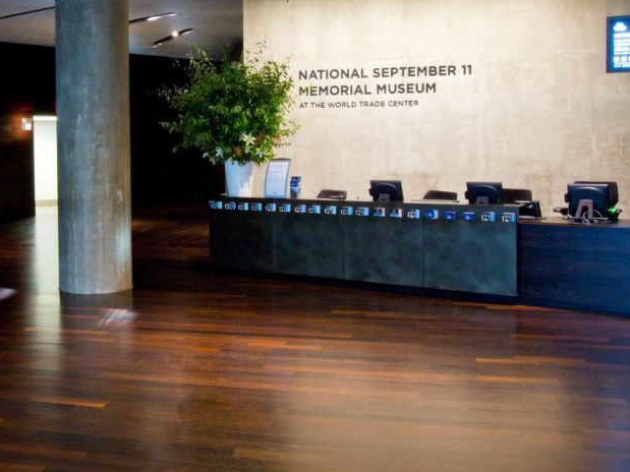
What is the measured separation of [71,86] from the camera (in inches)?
314

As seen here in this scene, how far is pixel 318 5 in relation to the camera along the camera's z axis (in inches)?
445

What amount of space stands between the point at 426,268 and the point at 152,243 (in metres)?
5.58

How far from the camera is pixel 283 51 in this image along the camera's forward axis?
11464mm

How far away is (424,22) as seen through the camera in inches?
432

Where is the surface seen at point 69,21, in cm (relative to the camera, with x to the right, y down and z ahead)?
(-233, -204, 796)

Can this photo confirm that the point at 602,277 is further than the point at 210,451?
Yes

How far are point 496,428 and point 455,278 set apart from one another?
3.82 m

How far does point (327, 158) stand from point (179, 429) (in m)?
7.57

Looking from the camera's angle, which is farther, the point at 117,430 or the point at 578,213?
the point at 578,213

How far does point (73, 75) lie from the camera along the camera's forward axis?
7.97 meters

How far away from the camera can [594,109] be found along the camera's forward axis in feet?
34.7

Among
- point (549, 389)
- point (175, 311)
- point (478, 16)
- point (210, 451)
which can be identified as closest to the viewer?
point (210, 451)

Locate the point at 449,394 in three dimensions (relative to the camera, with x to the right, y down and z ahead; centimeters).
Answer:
(74, 88, 495)

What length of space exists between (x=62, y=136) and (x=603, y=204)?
4905mm

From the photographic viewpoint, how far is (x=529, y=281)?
7.84 metres

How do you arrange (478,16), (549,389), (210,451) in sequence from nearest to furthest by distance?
(210,451)
(549,389)
(478,16)

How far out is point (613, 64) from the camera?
9.89m

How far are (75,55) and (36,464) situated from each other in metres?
5.17

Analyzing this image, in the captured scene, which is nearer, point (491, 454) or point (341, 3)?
point (491, 454)

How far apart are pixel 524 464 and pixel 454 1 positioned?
8040mm

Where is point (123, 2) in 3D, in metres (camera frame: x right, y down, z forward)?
(-1.85, -2.26, 8.13)

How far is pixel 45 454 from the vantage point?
381 cm
